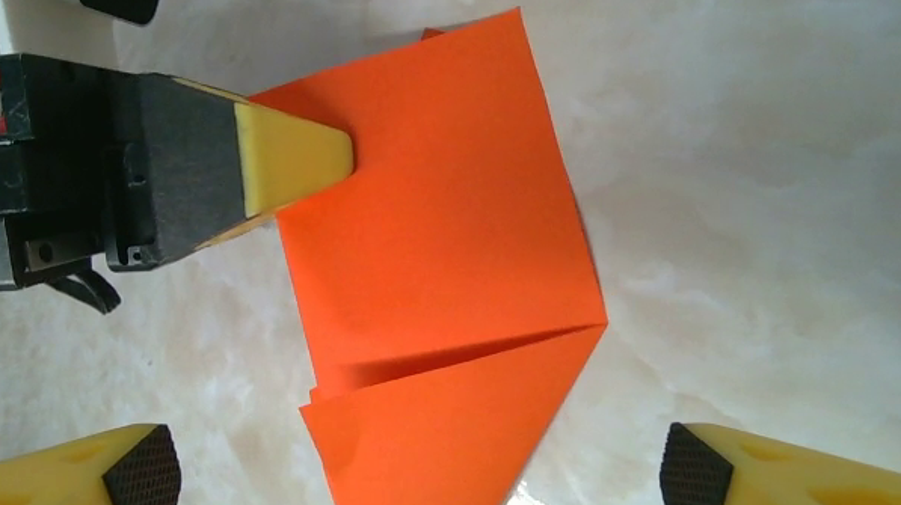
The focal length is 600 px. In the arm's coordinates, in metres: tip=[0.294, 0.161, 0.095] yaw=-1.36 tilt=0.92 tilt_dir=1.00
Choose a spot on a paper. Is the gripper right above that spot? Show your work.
Paper: pixel (445, 287)
Going straight down, the gripper lands at: (642, 398)
Offset right in the picture ≈ -0.054 m
Offset up in the picture ≈ 0.030 m
Picture right, in the arm's axes = (cos(yaw), sin(yaw)) = (cos(-1.36), sin(-1.36)) = (0.209, -0.978)
Picture up, in the arm's axes = (-sin(yaw), cos(yaw)) = (0.978, 0.209)
Move = offset right · picture right + offset up · picture up = -0.054 · (0.209, -0.978) + 0.030 · (0.978, 0.209) = (0.018, 0.059) m
New position = tip + move = (0.294, 0.161) + (0.018, 0.059) = (0.312, 0.220) m
Length of the move = √(0.018² + 0.059²) = 0.062 m
Lined up (within 0.02 m)? 0.062 ≥ 0.02, so no
